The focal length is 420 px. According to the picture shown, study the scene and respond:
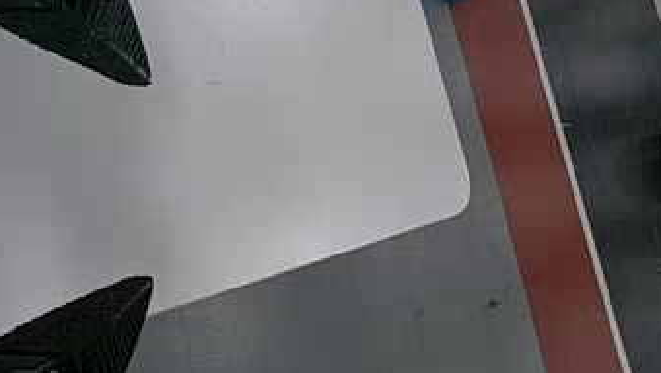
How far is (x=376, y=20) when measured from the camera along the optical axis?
0.407 meters

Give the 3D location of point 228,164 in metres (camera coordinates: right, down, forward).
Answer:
(-0.069, -0.015, 0.280)

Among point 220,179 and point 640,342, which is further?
point 640,342

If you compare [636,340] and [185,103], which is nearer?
[185,103]

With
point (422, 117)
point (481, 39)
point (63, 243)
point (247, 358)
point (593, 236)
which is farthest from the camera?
point (593, 236)

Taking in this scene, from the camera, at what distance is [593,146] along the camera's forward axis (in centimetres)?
290.1

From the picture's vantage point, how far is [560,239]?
233.5 cm

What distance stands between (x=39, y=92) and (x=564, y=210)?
8.793 ft

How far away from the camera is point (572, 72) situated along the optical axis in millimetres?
2967

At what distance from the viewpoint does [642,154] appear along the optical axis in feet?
11.554

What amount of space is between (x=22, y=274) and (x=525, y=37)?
2.915m

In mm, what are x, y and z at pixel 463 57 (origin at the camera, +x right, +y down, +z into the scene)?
(655, -639, 2096)

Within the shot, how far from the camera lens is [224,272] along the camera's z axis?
265 mm

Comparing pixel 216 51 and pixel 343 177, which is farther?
pixel 343 177

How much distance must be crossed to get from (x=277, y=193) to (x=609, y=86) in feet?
12.823

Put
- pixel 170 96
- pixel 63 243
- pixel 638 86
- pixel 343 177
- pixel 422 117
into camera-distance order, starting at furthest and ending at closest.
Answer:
pixel 638 86
pixel 422 117
pixel 343 177
pixel 170 96
pixel 63 243

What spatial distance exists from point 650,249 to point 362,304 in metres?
2.811

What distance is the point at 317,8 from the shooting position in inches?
14.20

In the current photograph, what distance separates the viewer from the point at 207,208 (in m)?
0.265

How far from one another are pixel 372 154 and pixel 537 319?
2.020m

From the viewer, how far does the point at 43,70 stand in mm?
220

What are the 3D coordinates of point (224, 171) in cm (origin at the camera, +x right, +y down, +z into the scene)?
(-7.0, -1.0, 27.7)

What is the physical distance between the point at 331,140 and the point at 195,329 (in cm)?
87.5
